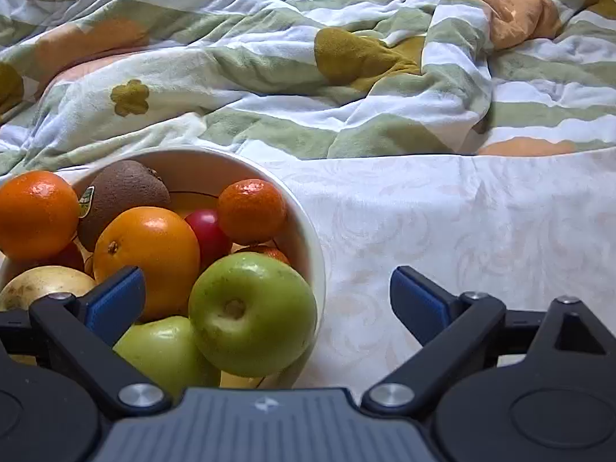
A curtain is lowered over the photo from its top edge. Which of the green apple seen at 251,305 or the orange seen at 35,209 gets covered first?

The orange

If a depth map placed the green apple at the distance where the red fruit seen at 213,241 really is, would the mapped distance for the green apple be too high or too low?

Too high

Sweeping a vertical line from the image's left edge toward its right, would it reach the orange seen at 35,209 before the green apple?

Yes

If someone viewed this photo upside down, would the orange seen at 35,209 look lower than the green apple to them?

Yes

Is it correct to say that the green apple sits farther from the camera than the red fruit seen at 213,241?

No

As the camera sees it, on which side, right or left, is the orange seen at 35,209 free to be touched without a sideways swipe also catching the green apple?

Left

